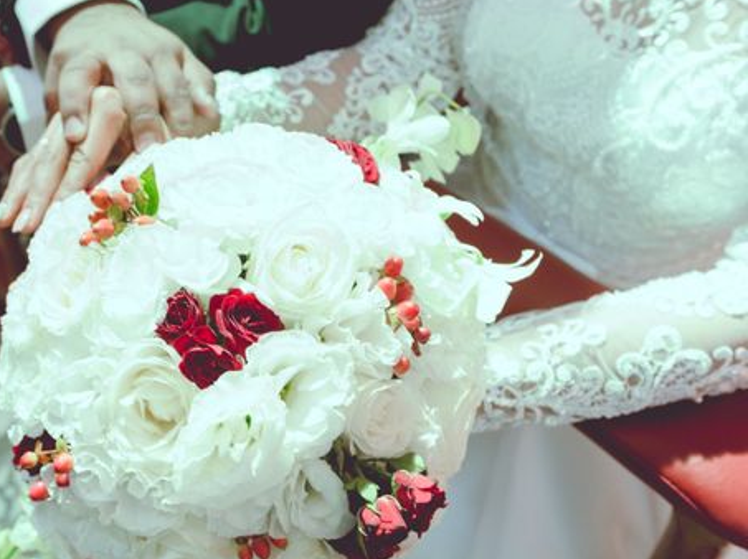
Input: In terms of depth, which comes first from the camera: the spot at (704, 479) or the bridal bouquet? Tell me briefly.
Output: The bridal bouquet sits closer.
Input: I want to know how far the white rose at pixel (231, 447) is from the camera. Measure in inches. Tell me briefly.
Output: Approximately 27.0 inches.
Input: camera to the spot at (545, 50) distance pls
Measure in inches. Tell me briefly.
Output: The camera is 39.2 inches from the spot at (545, 50).
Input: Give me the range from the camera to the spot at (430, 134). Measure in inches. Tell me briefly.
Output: The spot at (430, 134) sits about 32.7 inches away.
